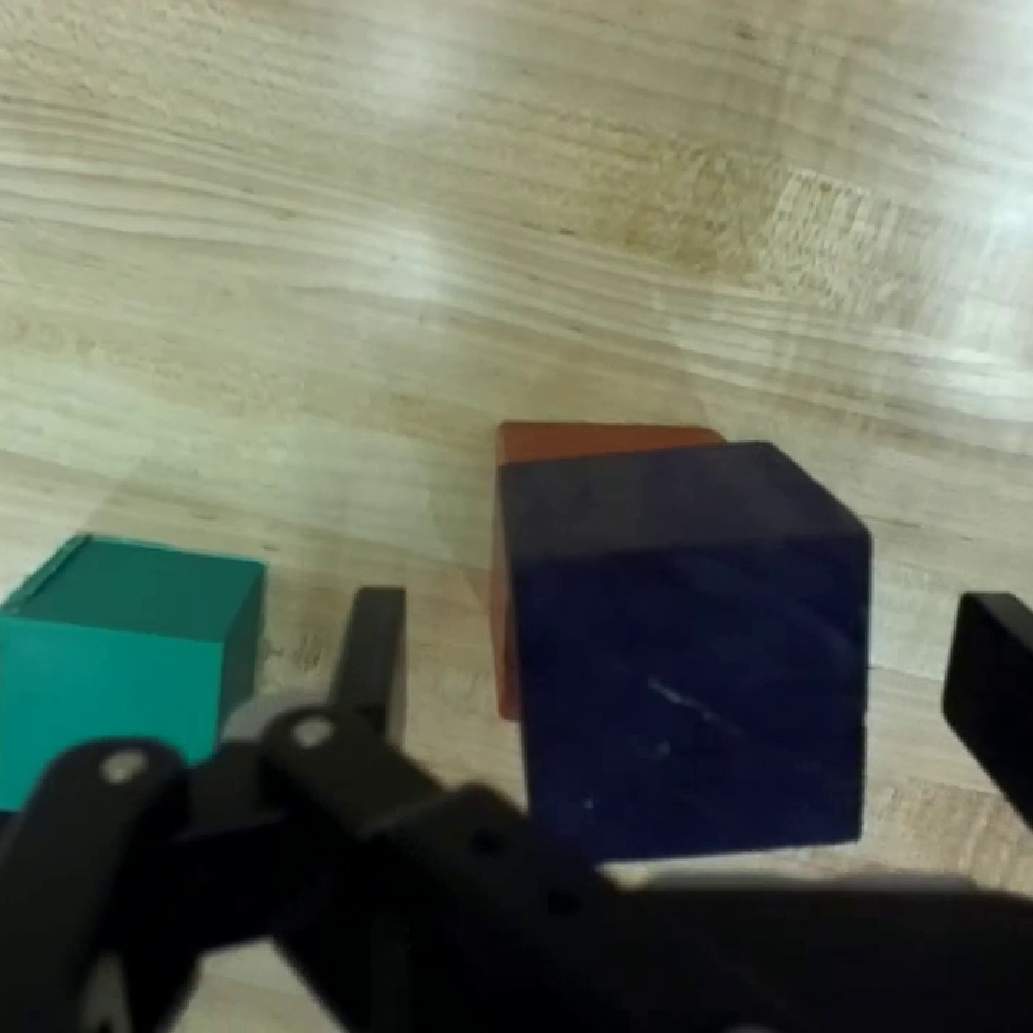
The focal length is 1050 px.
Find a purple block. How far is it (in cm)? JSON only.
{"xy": [689, 675], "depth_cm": 14.5}
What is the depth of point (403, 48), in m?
0.215
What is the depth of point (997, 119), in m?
0.220
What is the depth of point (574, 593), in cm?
14.3
